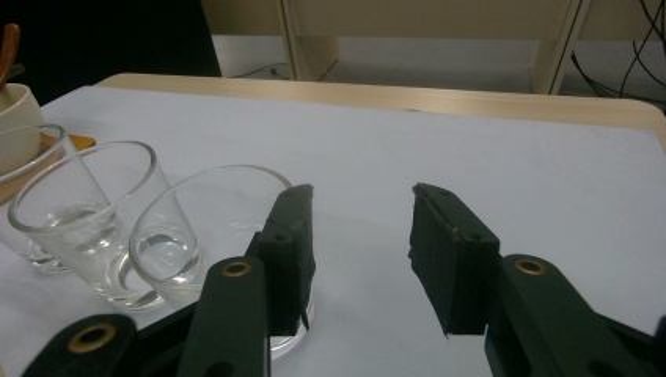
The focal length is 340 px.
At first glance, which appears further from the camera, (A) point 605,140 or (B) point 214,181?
(A) point 605,140

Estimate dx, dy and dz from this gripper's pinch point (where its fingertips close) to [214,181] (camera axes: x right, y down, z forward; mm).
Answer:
(-69, -10, 62)

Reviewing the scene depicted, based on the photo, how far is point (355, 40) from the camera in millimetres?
2503

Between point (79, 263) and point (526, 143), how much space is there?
341 millimetres

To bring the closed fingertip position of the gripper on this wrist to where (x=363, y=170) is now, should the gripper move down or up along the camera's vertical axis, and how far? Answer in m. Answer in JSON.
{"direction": "up", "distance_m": 0.023}

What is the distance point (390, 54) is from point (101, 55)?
1.701 meters

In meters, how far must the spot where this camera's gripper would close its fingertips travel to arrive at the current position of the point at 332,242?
0.132

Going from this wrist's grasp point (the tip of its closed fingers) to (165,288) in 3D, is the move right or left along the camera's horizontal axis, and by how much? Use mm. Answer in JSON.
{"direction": "left", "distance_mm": 72}

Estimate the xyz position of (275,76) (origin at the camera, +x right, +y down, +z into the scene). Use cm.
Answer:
(-36.2, -71.5, 216.1)

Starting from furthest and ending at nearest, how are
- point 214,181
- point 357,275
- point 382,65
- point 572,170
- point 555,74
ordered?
point 382,65 → point 555,74 → point 572,170 → point 357,275 → point 214,181

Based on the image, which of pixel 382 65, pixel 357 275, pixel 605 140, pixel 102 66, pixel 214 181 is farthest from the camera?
pixel 382 65

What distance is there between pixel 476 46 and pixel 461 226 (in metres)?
2.527

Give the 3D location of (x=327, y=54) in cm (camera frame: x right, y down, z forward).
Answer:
(-3.3, -83.4, 211.0)

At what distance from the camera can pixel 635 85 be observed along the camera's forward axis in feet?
5.278

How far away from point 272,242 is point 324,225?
17.8 centimetres

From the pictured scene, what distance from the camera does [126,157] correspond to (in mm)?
211

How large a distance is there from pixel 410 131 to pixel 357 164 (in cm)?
7.2

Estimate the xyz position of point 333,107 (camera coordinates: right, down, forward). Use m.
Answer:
(0.001, -0.093, 0.392)

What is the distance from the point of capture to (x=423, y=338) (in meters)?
0.184

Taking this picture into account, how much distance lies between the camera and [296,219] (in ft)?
0.284

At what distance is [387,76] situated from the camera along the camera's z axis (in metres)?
2.035

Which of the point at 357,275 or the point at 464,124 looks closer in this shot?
the point at 357,275

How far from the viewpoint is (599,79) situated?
65.71 inches

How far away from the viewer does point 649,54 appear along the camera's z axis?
170.3cm

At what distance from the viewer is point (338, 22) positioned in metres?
1.577

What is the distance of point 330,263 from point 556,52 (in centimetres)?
157.6

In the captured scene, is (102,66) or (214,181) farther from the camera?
(102,66)
